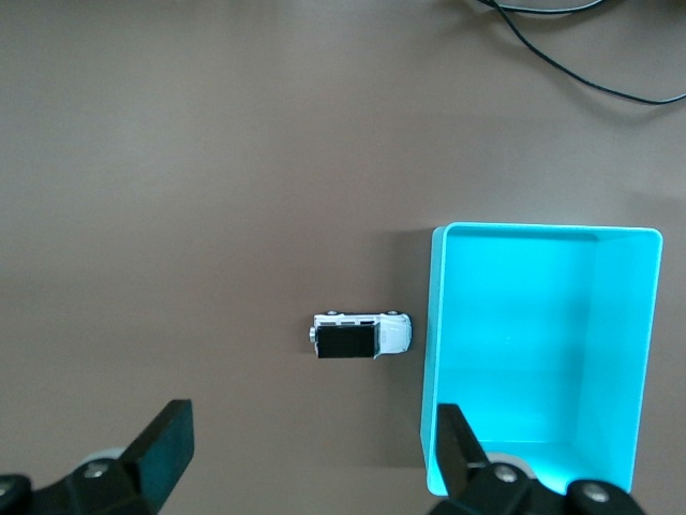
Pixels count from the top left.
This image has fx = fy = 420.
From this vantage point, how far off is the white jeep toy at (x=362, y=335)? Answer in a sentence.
The distance from the camera to the white jeep toy at (x=362, y=335) is 51.3 centimetres.
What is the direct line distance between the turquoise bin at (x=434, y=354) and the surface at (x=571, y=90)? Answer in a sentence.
In the real scene, the turquoise bin at (x=434, y=354) and the surface at (x=571, y=90) are separated by 37.7 centimetres, point to point.
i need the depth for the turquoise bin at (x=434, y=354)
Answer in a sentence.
In camera coordinates, the turquoise bin at (x=434, y=354) has a depth of 47.6 centimetres.
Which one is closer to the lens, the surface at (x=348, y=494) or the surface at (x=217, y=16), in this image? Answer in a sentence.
For the surface at (x=348, y=494) versus the surface at (x=217, y=16), closer to the camera is the surface at (x=217, y=16).
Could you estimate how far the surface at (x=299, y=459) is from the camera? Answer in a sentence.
The z-distance from the camera to the surface at (x=299, y=459) is 58.5 centimetres.
